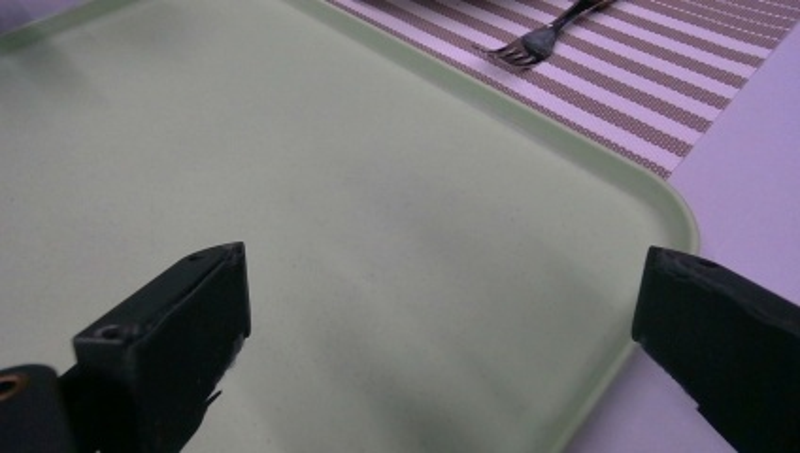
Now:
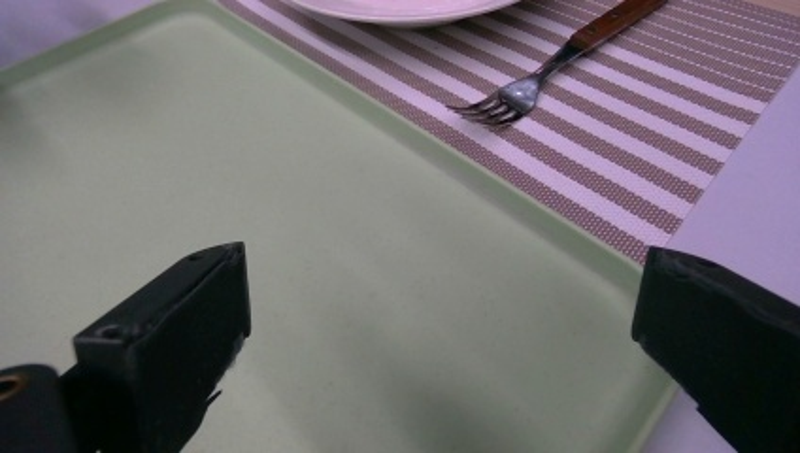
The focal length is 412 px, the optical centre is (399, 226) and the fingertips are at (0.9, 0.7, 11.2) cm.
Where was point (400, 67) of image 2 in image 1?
[424, 19]
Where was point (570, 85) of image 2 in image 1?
[585, 35]
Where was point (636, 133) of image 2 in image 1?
[648, 75]
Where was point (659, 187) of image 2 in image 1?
[670, 119]
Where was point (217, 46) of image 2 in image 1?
[249, 1]
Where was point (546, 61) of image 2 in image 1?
[560, 14]
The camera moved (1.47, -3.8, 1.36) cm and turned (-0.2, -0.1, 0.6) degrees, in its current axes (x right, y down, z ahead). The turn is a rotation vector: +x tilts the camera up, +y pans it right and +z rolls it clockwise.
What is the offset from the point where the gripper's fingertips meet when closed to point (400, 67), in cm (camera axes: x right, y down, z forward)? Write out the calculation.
In image 1: (424, 19)
Lens distortion: small
Without the rotation = (424, 19) rotated by (0.2, 0.1, -0.6) degrees = (423, 17)
Disparity in y = 17 - 67 = -50 px
Pixels from centre = 17 - 226 = -209 px
Depth = (focal length * move down - pixels from centre * move ahead) / disparity = (412 * (-3.8) - (-209) * 1.36) / (-50) = (-1565.6 - (-284.24)) / (-50) = -1281.36 / (-50) = 25.6 cm
Right of the camera = (x - centre x) * depth / focal length = (400 - 399) * 25.6 / 412 = 0.1 cm
Down from the camera = (y - centre y) * depth / focal length = (67 - 226) * 25.6 / 412 = -9.9 cm
From the fingertips = (right, down, depth) - fingertips = (0.1, -9.9, 25.6) - (0.9, 0.7, 11.2) = (-0.8, -10.6, 14.4) cm
Is that point where the fingertips would close? no
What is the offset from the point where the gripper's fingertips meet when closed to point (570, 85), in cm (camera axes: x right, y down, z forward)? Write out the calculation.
In image 1: (585, 35)
Lens distortion: small
Without the rotation = (585, 35) rotated by (0.2, 0.1, -0.6) degrees = (584, 31)
Disparity in y = 31 - 85 = -54 px
Pixels from centre = 31 - 226 = -195 px
Depth = (focal length * move down - pixels from centre * move ahead) / disparity = (412 * (-3.8) - (-195) * 1.36) / (-54) = (-1565.6 - (-265.2)) / (-54) = -1300.4 / (-54) = 24.1 cm
Right of the camera = (x - centre x) * depth / focal length = (570 - 399) * 24.1 / 412 = 10.0 cm
Down from the camera = (y - centre y) * depth / focal length = (85 - 226) * 24.1 / 412 = -8.2 cm
From the fingertips = (right, down, depth) - fingertips = (10.0, -8.2, 24.1) - (0.9, 0.7, 11.2) = (9.1, -8.9, 12.9) cm
Is that point where the fingertips would close? no
